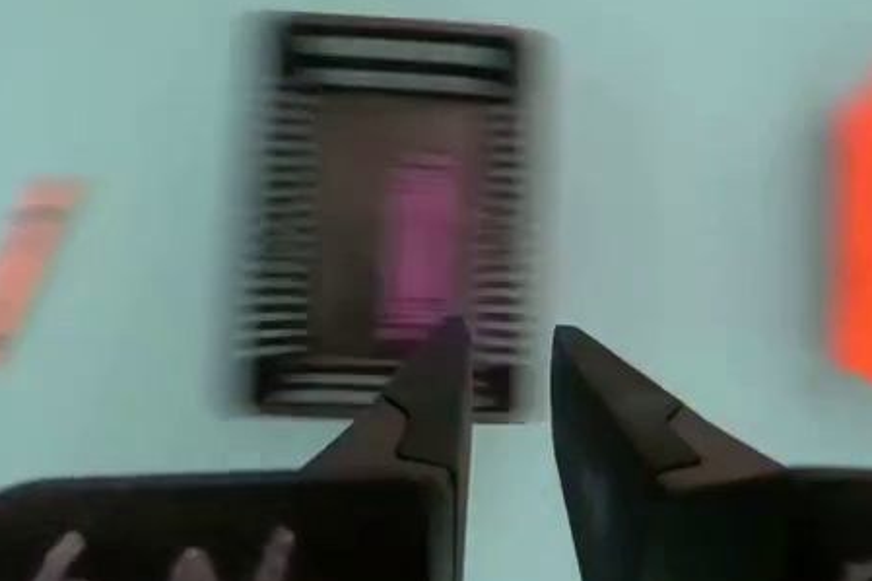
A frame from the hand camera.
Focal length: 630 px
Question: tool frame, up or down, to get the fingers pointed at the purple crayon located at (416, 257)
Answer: You'd move down.

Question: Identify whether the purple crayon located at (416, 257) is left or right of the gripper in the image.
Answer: Left, that's it.

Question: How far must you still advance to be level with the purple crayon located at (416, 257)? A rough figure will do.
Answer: Close to 16 cm.

